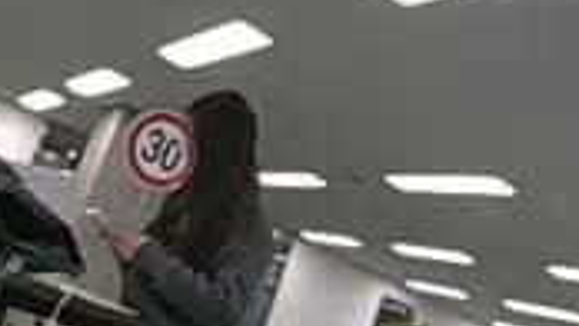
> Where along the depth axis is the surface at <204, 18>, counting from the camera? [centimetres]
about 422 centimetres
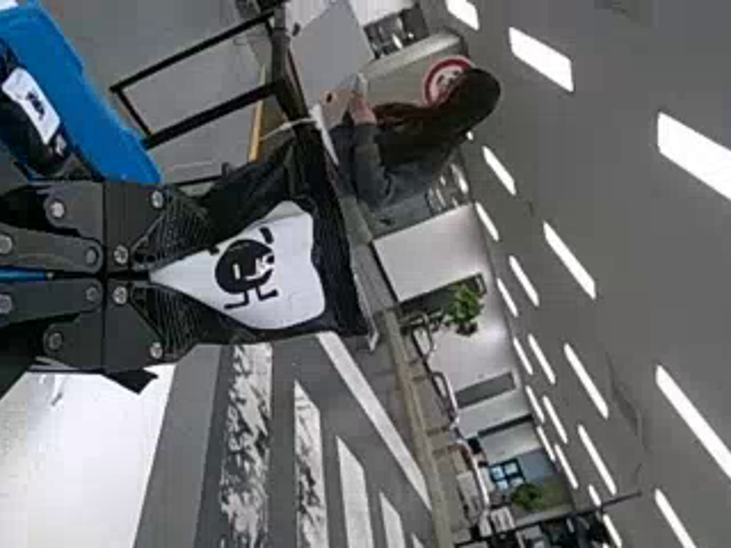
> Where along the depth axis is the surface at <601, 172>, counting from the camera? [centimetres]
about 384 centimetres
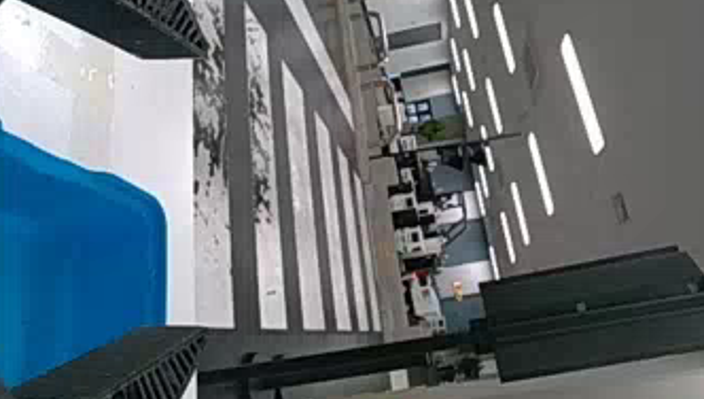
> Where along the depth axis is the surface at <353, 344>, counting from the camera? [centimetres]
about 462 centimetres
